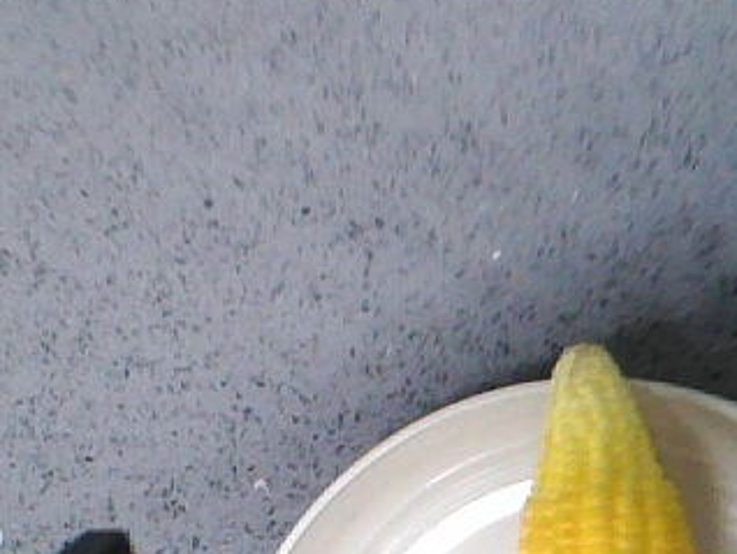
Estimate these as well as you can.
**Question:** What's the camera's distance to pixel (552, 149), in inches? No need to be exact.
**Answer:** 13 inches

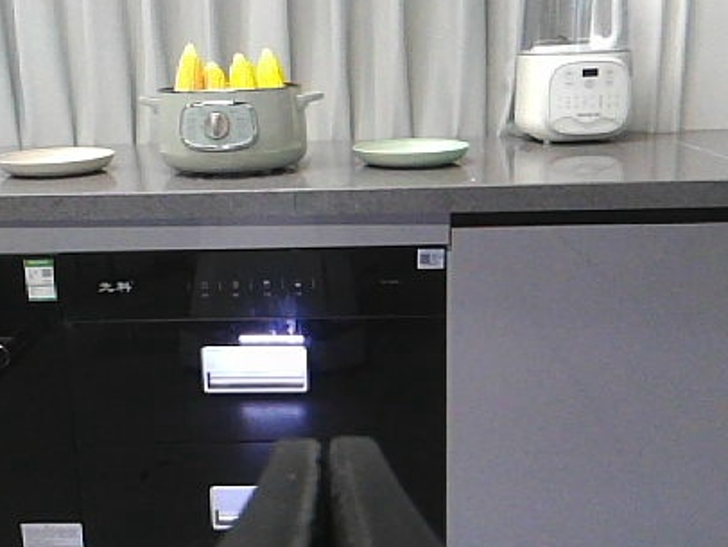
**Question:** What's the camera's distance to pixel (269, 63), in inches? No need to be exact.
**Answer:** 60 inches

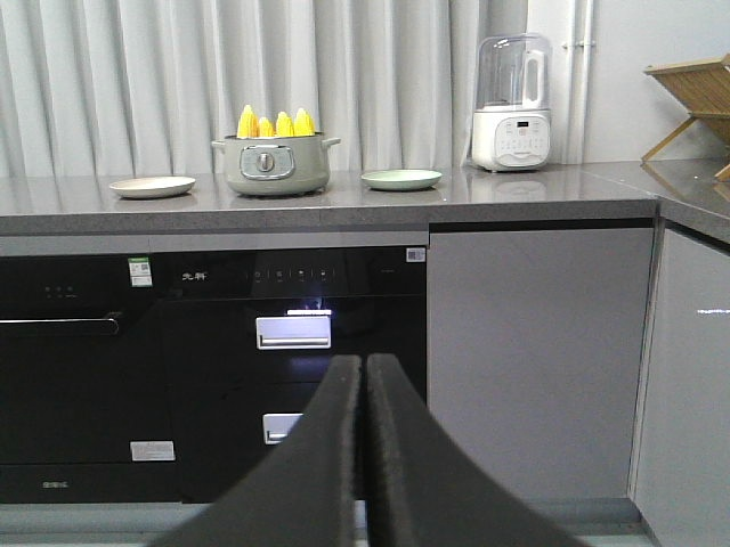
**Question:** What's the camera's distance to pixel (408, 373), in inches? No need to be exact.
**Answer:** 50 inches

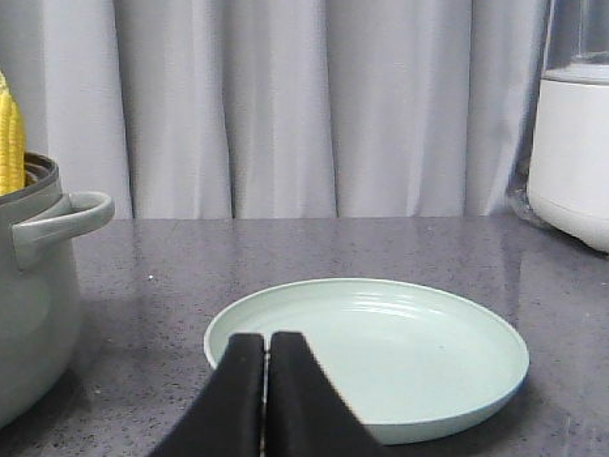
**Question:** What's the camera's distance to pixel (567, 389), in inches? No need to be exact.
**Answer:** 16 inches

